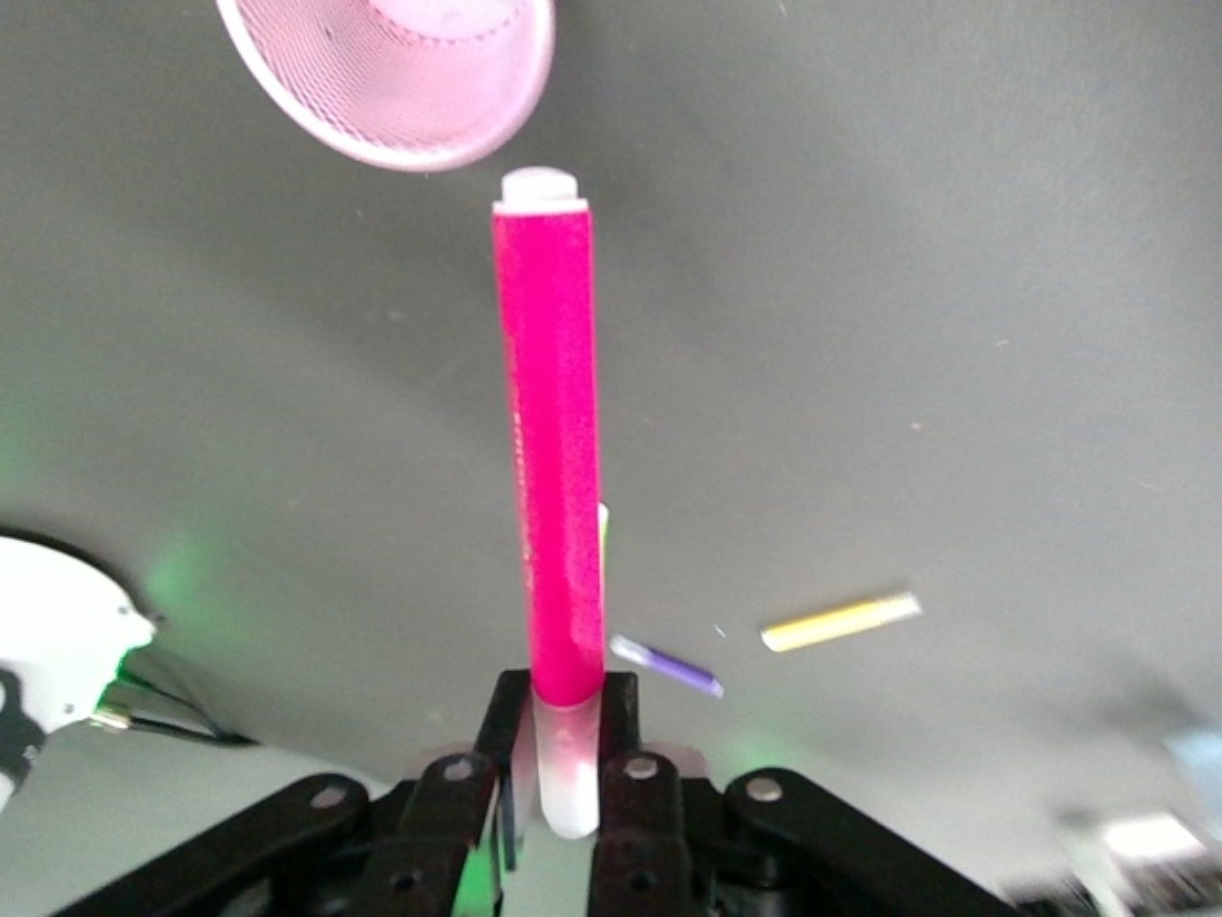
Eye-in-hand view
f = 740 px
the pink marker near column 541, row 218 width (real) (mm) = 13
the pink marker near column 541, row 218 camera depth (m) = 0.106
